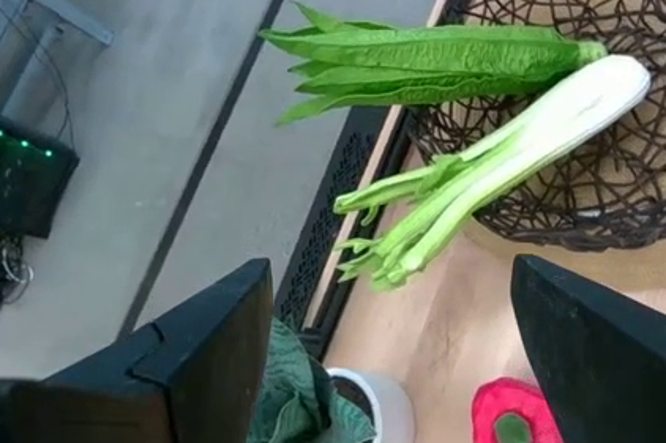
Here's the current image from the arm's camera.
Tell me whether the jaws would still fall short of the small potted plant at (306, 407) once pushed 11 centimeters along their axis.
yes
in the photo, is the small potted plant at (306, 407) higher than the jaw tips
no
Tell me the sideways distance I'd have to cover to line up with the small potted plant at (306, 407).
left by 3.8 centimeters
